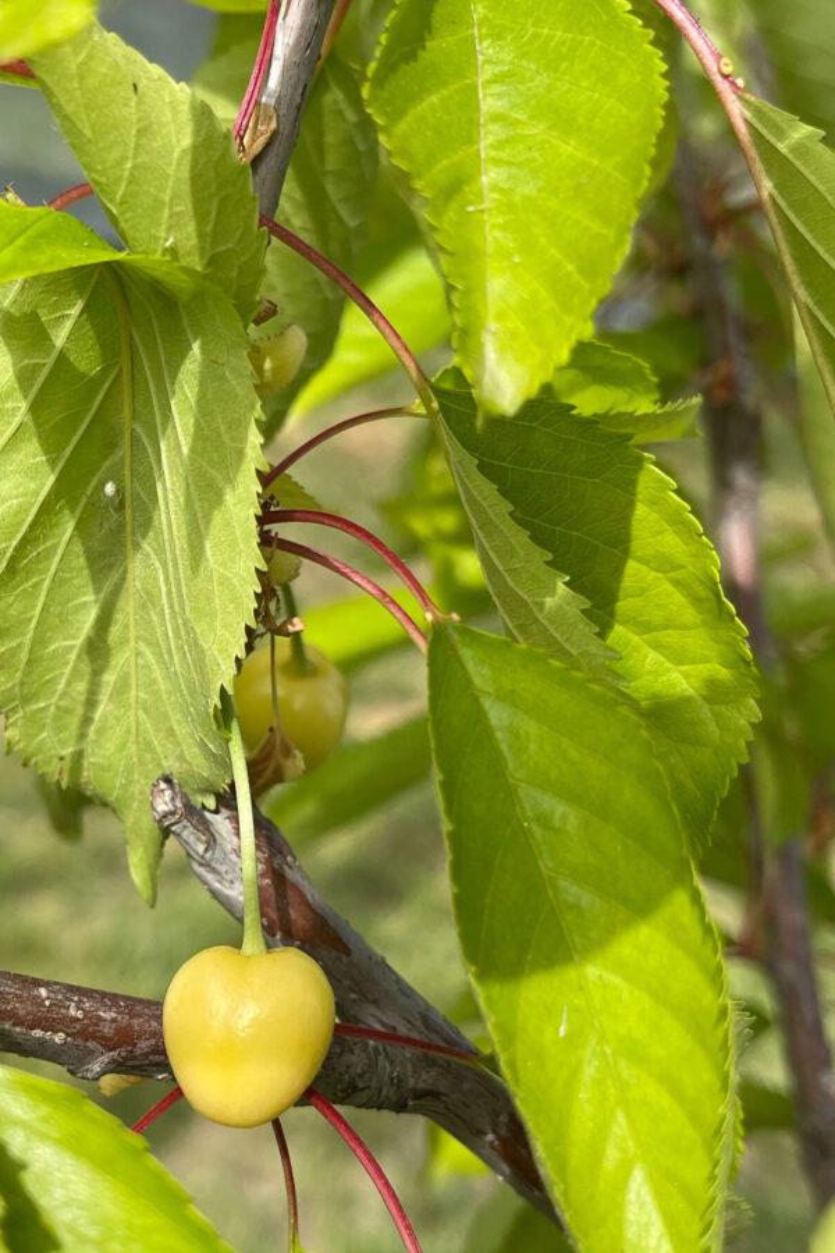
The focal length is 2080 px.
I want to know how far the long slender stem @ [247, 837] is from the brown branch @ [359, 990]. around 1.2 inches
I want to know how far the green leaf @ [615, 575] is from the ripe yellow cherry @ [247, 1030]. around 2.5 inches
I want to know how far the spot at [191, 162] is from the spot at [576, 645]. around 2.5 inches
